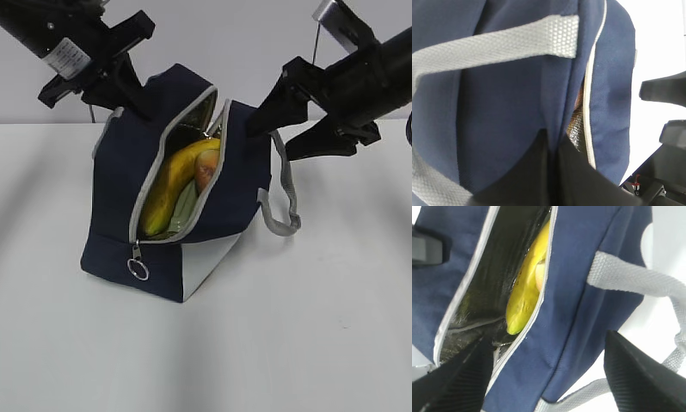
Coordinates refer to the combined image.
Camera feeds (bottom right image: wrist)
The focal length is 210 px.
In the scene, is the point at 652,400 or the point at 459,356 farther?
the point at 459,356

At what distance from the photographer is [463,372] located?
0.271ft

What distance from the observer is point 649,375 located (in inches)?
2.95

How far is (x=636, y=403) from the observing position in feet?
0.27

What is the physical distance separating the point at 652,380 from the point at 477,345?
2.92 inches

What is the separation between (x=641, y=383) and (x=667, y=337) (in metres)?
0.20

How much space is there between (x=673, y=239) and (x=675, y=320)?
0.307 ft

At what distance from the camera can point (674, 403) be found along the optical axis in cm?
5.8

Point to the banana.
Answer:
[526, 298]

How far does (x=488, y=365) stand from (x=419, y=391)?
4.6 centimetres

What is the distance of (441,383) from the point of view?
71 mm

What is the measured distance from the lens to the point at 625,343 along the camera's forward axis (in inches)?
3.91

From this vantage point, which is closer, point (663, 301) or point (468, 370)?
point (468, 370)

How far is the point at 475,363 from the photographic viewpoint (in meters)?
0.09

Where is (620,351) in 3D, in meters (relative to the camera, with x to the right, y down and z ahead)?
(0.032, 0.023, 0.096)

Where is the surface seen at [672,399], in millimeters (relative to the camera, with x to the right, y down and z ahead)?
(35, 28, 60)

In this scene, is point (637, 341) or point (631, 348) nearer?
point (631, 348)

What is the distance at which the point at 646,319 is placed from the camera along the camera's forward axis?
0.860 ft
